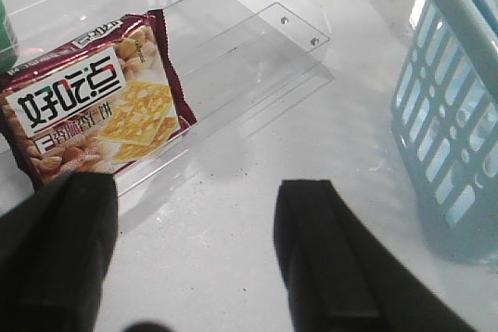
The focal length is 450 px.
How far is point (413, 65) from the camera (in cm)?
36.8
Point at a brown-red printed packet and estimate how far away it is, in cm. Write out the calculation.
Location: (91, 106)
Opposite edges: (10, 146), (173, 67)
Span in pixels = sqrt((173 - 10)^2 + (146 - 67)^2) = 181 px
Actual span ≈ 13.3 cm
Distance = focal length * actual span / span in pixels = 450 * 13.3 / 181 = 33.1 cm
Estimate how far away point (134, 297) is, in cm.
33.0
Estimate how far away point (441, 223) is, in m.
0.349
